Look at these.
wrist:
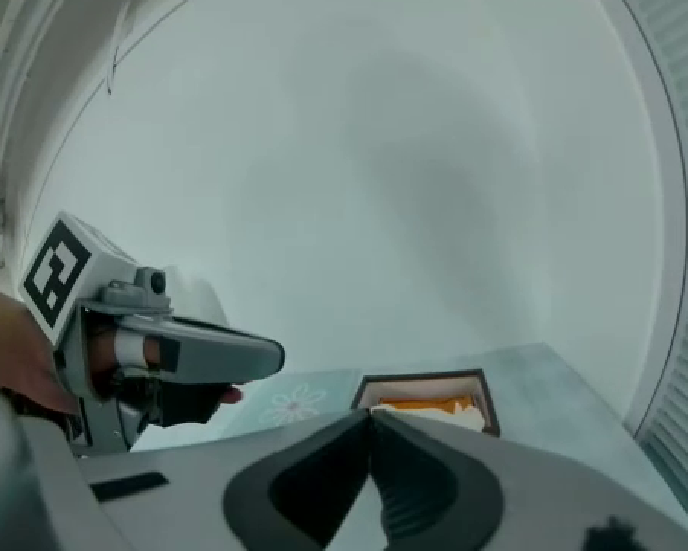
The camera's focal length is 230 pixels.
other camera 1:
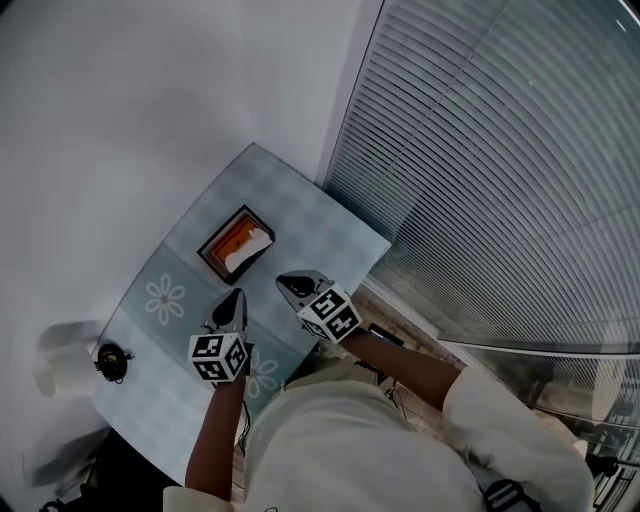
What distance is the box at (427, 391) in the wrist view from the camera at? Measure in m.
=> The distance between the lens and the box at (427, 391) in the wrist view is 0.325 m.
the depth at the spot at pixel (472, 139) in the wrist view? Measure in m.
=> The camera's distance to the spot at pixel (472, 139) in the wrist view comes out to 0.412 m.
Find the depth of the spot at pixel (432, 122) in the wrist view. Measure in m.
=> The spot at pixel (432, 122) in the wrist view lies at roughly 0.426 m from the camera.
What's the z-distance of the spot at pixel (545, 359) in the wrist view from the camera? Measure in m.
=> Looking through the camera, the spot at pixel (545, 359) in the wrist view is about 0.366 m away.
